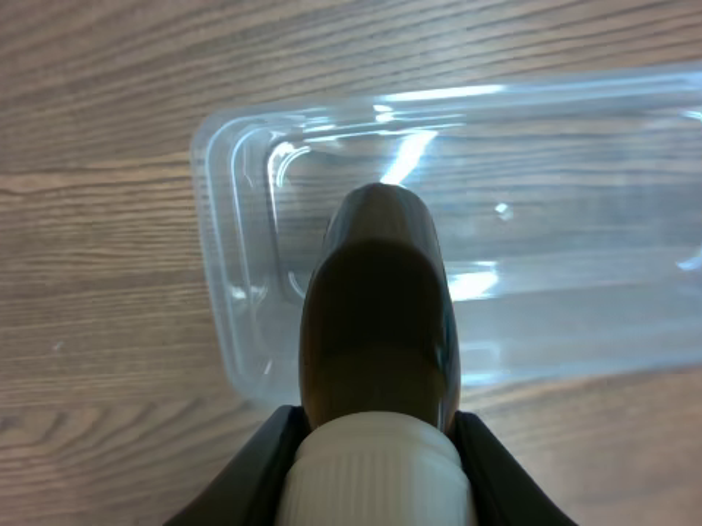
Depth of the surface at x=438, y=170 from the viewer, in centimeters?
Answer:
Roughly 29.6 centimeters.
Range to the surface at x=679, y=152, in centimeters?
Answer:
It's roughly 29.2 centimeters from the lens.
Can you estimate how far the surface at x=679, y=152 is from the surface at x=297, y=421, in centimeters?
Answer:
Around 31.6 centimeters, point to point.
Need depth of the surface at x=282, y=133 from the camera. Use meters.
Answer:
The camera is 0.293 meters from the surface at x=282, y=133.
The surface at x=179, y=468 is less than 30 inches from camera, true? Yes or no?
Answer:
yes
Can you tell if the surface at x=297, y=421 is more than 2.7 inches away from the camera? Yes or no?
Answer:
yes
